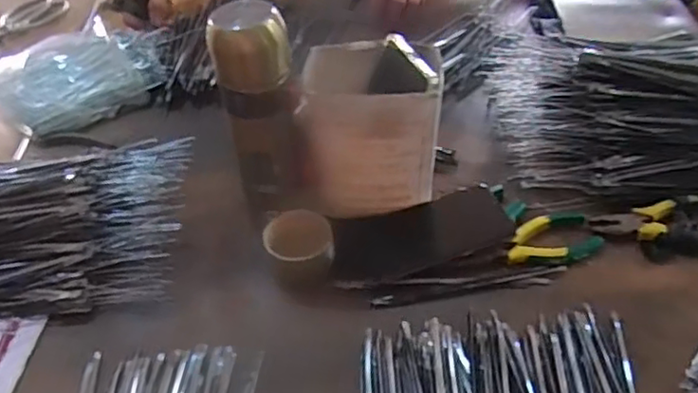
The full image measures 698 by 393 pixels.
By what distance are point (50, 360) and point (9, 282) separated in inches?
3.37

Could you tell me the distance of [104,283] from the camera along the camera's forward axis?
0.607m

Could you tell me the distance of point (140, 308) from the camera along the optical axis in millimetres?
613

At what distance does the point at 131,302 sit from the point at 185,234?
0.284ft

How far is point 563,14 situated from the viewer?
2.976 feet

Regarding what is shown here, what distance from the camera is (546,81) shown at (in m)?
0.702

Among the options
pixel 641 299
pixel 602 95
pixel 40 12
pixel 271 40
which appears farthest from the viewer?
pixel 40 12

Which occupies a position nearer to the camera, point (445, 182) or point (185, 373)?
point (185, 373)

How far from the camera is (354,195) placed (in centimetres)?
62.6

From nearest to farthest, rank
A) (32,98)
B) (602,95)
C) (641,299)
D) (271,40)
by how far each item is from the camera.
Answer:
(271,40)
(641,299)
(602,95)
(32,98)

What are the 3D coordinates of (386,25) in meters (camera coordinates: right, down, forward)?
(0.052, -0.237, 0.886)

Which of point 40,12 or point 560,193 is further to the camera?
point 40,12

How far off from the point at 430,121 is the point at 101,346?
0.366 metres

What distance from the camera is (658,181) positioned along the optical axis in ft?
2.142

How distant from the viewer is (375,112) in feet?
1.858

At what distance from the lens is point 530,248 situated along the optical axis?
616 mm

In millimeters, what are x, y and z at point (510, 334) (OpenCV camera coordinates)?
(140, 119, 554)

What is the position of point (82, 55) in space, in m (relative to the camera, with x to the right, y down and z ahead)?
(-0.344, -0.181, 0.823)

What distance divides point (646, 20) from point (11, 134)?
0.866m

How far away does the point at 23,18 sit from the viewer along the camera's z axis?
3.363 ft

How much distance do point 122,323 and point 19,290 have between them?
99 millimetres

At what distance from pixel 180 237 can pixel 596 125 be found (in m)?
0.439

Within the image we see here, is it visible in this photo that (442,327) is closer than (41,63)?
Yes
